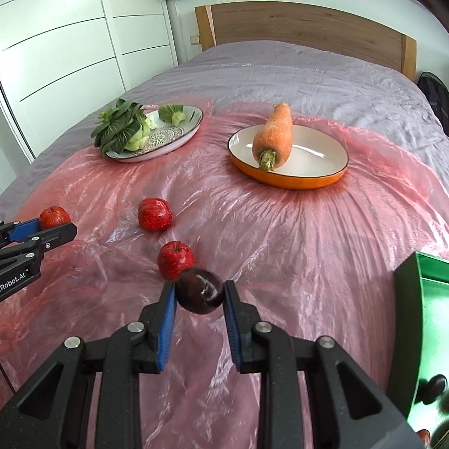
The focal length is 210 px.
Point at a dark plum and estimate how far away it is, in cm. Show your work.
Location: (200, 291)
Endpoints: (191, 311), (207, 270)
Size in pixels = √((207 − 191)² + (311 − 270)²) = 44 px
Actual size ≈ 2.3 cm
Depth = focal length × actual size / size in pixels = 210 × 2.3 / 44 = 11.0 cm
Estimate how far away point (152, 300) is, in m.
0.166
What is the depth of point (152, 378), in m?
0.123
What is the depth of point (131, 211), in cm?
23.3
